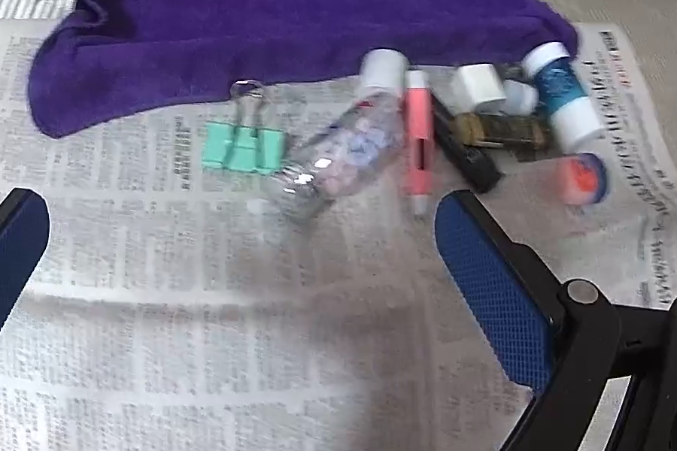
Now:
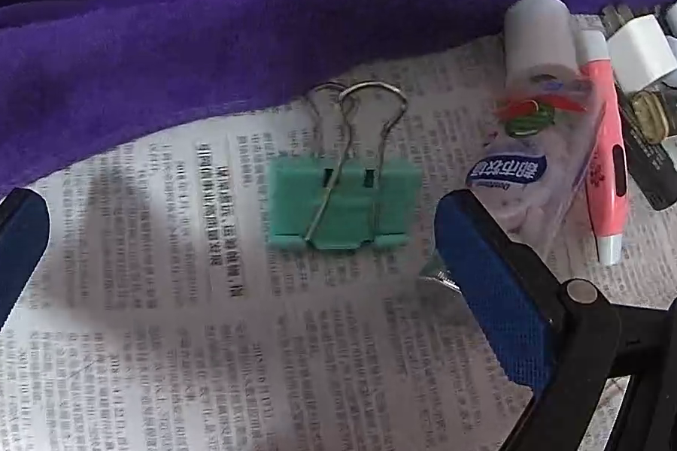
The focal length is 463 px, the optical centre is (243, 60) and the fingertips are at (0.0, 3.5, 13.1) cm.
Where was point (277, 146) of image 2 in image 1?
[216, 120]
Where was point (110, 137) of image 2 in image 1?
[131, 108]
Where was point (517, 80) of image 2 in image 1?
[360, 96]
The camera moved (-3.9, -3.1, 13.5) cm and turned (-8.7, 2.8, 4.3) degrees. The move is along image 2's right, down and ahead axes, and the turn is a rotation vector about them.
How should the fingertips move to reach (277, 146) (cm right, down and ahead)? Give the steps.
Match in image 1: (216, 120)
Lens distortion: small
Corrected for the turn = (216, 120) rotated by (8.7, -2.8, -4.3) degrees = (195, 52)
Shift in y = 52 − 146 = -94 px
Pixels from centre = 52 − 60 = -8 px
Depth = (focal length × move down − pixels from centre × move ahead) ÷ shift = (463 × (-3.1) − (-8) × 13.5) ÷ (-94) = (-1435.3 − (-108)) ÷ (-94) = -1327.3 ÷ (-94) = 14.1 cm
Right of the camera = (x − centre x) × depth ÷ focal length = (277 − 243) × 14.1 ÷ 463 = 1.0 cm
Down from the camera = (y − centre y) × depth ÷ focal length = (146 − 60) × 14.1 ÷ 463 = 2.6 cm
Offset = (right, down, depth) − fingertips = (1.0, 2.6, 14.1) − (0.0, 3.5, 13.1) = (1.0, -0.9, 1.0) cm
Would the fingertips close on that exact spot? maybe
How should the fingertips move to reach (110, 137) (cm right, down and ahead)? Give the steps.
Match in image 1: (131, 108)
Lens distortion: small
Corrected for the turn = (131, 108) rotated by (8.7, -2.8, -4.3) degrees = (109, 47)
Shift in y = 47 − 137 = -90 px
Pixels from centre = 47 − 60 = -13 px
Depth = (focal length × move down − pixels from centre × move ahead) ÷ shift = (463 × (-3.1) − (-13) × 13.5) ÷ (-90) = (-1435.3 − (-175.5)) ÷ (-90) = -1259.8 ÷ (-90) = 14.0 cm
Right of the camera ≈ -4.2 cm
Down from the camera ≈ 2.4 cm
Offset = (right, down, depth) − fingertips = (-4.2, 2.4, 14.0) − (0.0, 3.5, 13.1) = (-4.2, -1.1, 0.9) cm
Would the fingertips close on that exact spot? maybe
